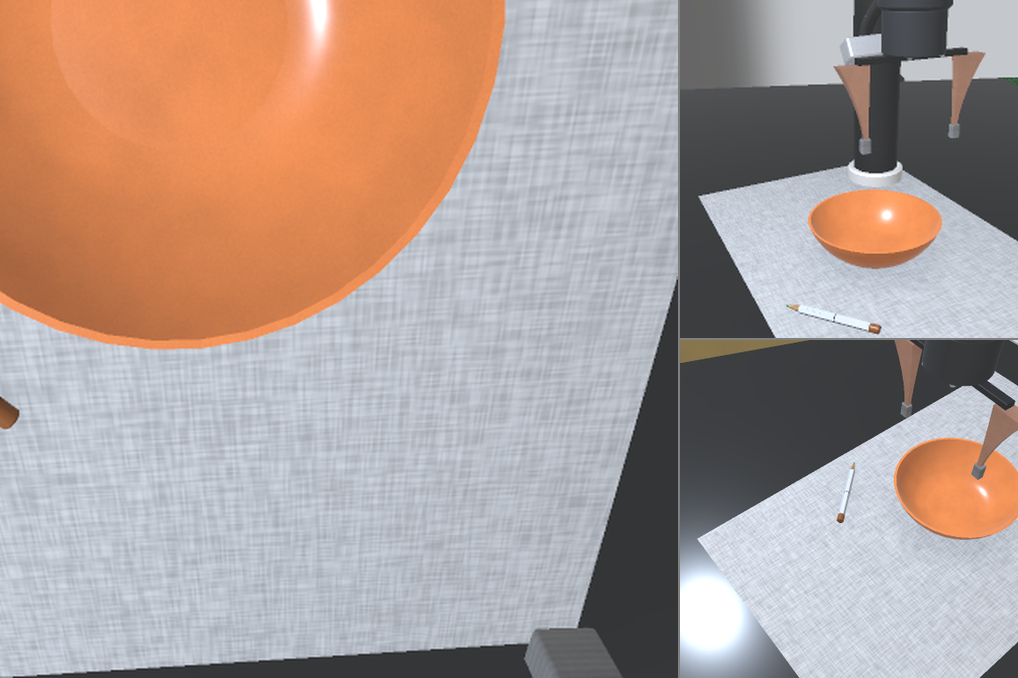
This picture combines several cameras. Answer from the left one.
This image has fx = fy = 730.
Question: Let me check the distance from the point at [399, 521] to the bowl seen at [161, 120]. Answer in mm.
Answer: I get 194 mm.

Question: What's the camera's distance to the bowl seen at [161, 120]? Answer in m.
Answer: It's 0.215 m away.

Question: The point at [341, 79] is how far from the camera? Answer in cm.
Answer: The camera is 21.3 cm from the point at [341, 79].

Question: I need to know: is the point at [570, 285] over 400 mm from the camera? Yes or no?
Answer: No.

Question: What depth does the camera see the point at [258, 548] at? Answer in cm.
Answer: The depth is 31.4 cm.

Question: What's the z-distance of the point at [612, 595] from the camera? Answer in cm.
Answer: 36.4 cm from the camera.

